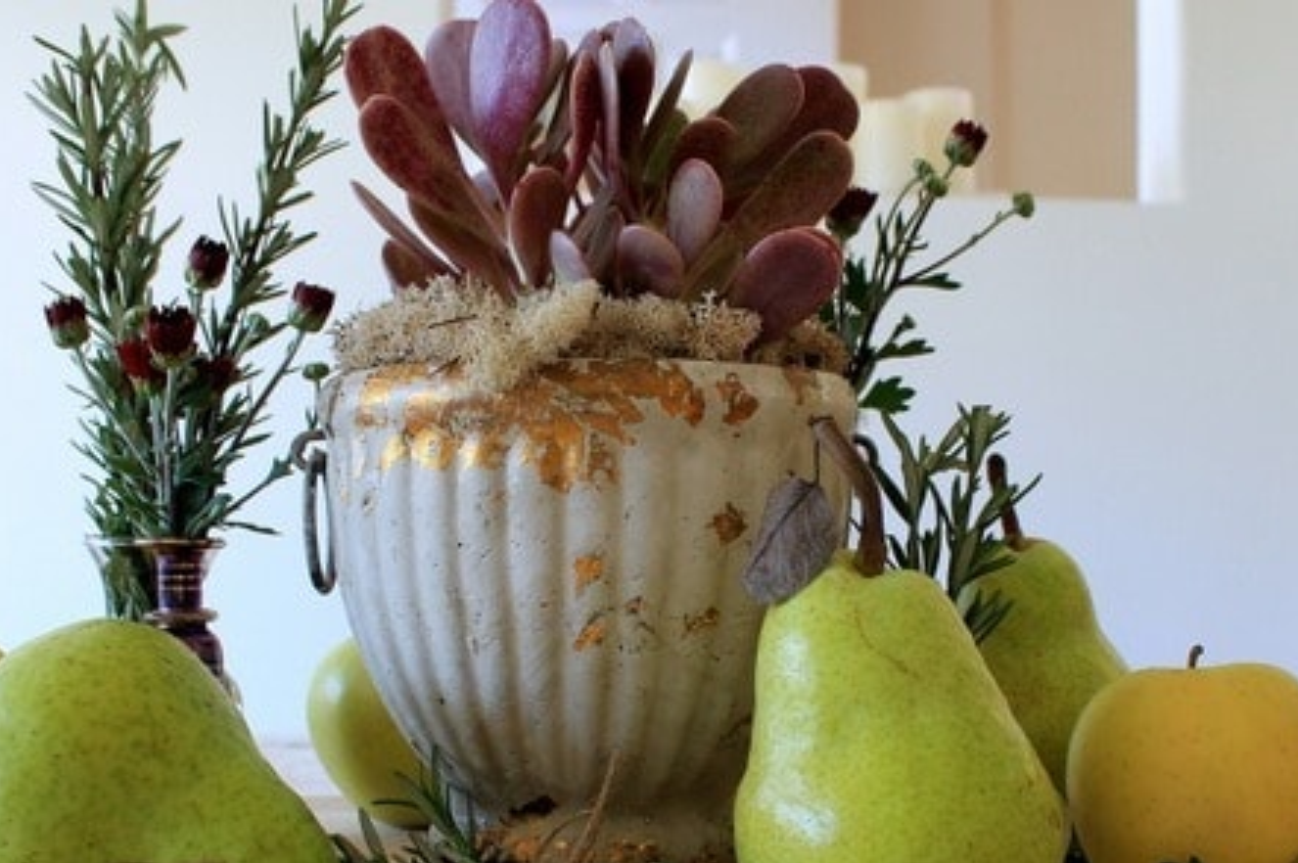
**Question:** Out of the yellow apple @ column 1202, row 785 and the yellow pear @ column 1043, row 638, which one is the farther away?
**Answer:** The yellow pear

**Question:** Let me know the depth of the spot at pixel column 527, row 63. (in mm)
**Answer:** Around 699 mm

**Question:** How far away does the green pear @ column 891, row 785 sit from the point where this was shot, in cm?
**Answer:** Around 62.4 cm

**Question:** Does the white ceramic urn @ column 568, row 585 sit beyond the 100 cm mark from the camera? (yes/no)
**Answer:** No

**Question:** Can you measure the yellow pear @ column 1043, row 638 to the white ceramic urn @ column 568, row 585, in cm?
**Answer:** Around 18.6 cm

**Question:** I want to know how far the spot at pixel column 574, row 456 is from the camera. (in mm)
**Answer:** Around 689 mm

